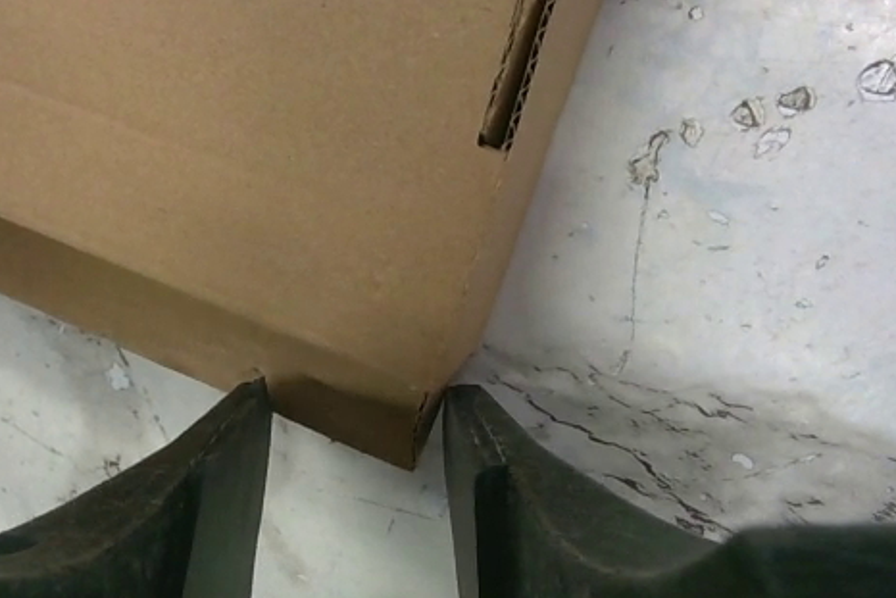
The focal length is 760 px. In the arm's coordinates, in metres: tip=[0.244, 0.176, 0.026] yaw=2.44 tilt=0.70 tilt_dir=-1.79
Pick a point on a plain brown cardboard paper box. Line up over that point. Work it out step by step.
Plain brown cardboard paper box: pixel (175, 102)
Spot straight below the gripper: (355, 396)
Gap right in the picture ≈ -0.021 m
Gap up in the picture ≈ 0.056 m
Picture right, in the arm's axes = (cos(yaw), sin(yaw)) = (cos(2.44), sin(2.44)) = (-0.764, 0.645)
Picture up, in the arm's axes = (-sin(yaw), cos(yaw)) = (-0.645, -0.764)
Move = gap right × picture right + gap up × picture up = -0.021 × (-0.764, 0.645) + 0.056 × (-0.645, -0.764) = (-0.020, -0.056) m
Target = tip + move = (0.244, 0.176) + (-0.020, -0.056) = (0.224, 0.120) m
Length of the move = √((-0.020)² + (-0.056)²) = 0.059 m
Lined up before the move (within 0.02 m)? 0.059 ≥ 0.02, so no
